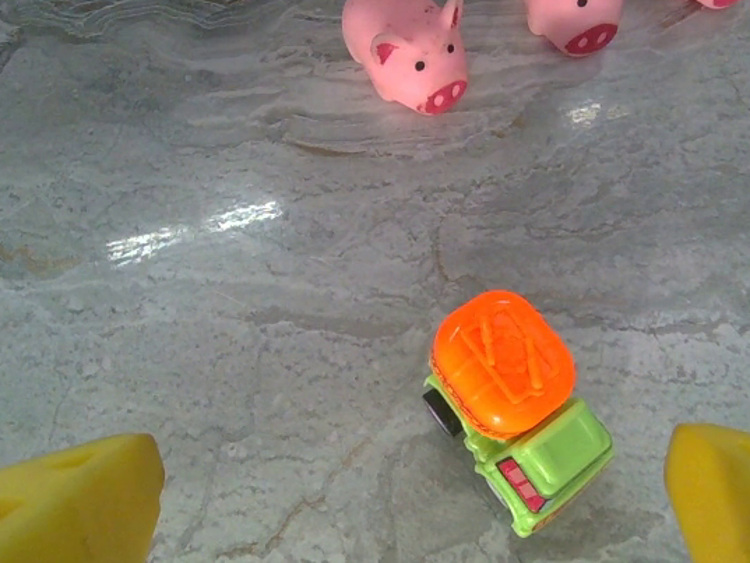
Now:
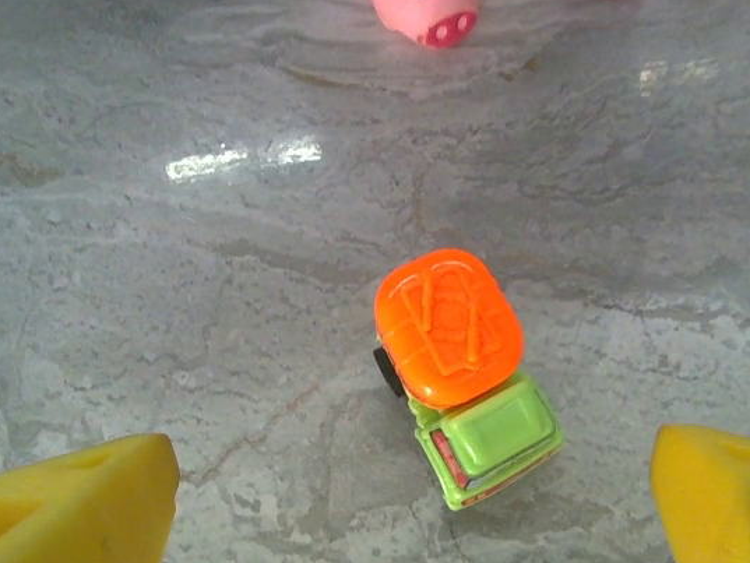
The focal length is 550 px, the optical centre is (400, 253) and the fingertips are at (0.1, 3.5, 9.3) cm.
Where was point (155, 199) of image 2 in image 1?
[180, 276]
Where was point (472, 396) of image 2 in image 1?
[538, 420]
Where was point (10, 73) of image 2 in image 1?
[13, 168]
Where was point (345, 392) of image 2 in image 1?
[397, 440]
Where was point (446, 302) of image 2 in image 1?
[503, 338]
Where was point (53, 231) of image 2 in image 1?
[76, 319]
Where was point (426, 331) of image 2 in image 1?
[492, 366]
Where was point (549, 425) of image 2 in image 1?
[607, 439]
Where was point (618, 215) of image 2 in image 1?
[617, 246]
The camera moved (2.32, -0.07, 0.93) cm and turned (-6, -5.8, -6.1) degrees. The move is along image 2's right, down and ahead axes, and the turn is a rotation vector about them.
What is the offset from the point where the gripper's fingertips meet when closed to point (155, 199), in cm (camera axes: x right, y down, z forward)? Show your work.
In image 1: (180, 276)
Lens distortion: small
Without the rotation = (180, 276) rotated by (6, 5.8, 6.1) degrees = (244, 199)
Shift in x = 244 - 155 = 89 px
Pixels from centre = 244 - 400 = -156 px
Depth = (focal length * move right - pixels from centre * move ahead) / shift = (550 * 2.32 - (-156) * 0.93) / 89 = (1276 - (-145.08)) / 89 = 1421.08 / 89 = 16.0 cm
Right of the camera = (x - centre x) * depth / focal length = (155 - 400) * 16.0 / 550 = -7.1 cm
Down from the camera = (y - centre y) * depth / focal length = (199 - 253) * 16.0 / 550 = -1.6 cm
Offset = (right, down, depth) - fingertips = (-7.1, -1.6, 16.0) - (0.1, 3.5, 9.3) = (-7.2, -5.1, 6.7) cm
Would closing now pinch that exact spot? no
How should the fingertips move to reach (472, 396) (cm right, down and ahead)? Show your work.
In image 1: (538, 420)
Lens distortion: small
Without the rotation = (538, 420) rotated by (6, 5.8, 6.1) degrees = (578, 379)
Shift in x = 578 - 472 = 106 px
Pixels from centre = 578 - 400 = 178 px
Depth = (focal length * move right - pixels from centre * move ahead) / shift = (550 * 2.32 - 178 * 0.93) / 106 = (1276 - 165.54) / 106 = 1110.46 / 106 = 10.5 cm
Right of the camera = (x - centre x) * depth / focal length = (472 - 400) * 10.5 / 550 = 1.4 cm
Down from the camera = (y - centre y) * depth / focal length = (396 - 253) * 10.5 / 550 = 2.7 cm
Offset = (right, down, depth) - fingertips = (1.4, 2.7, 10.5) - (0.1, 3.5, 9.3) = (1.3, -0.8, 1.2) cm
Would closing now pinch that exact spot? maybe
